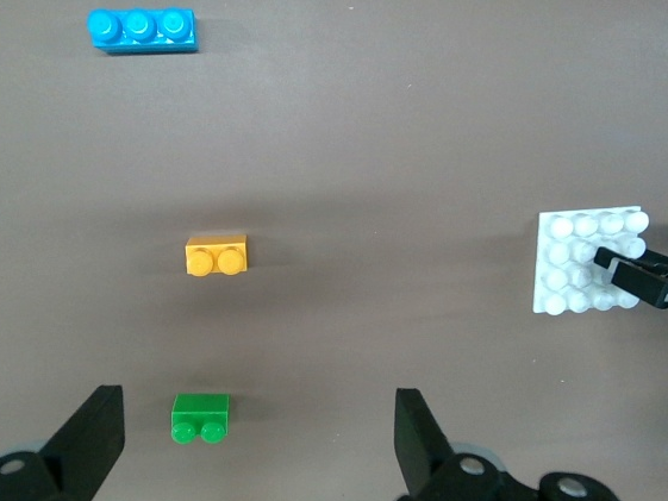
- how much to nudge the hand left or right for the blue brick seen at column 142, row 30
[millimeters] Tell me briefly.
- 125 mm to the left, roughly.
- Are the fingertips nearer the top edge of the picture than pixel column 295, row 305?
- No.
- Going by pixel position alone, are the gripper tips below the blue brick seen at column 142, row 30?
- Yes.
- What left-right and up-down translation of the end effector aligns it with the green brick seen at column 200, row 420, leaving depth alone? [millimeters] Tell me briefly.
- Approximately 92 mm to the left and 190 mm down.
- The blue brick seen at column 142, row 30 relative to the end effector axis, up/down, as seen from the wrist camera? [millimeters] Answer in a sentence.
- Move 216 mm up.
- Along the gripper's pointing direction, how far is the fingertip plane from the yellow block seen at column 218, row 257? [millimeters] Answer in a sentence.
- I'd say 317 mm.
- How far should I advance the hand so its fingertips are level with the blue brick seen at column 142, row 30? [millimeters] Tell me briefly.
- The blue brick seen at column 142, row 30: 274 mm.
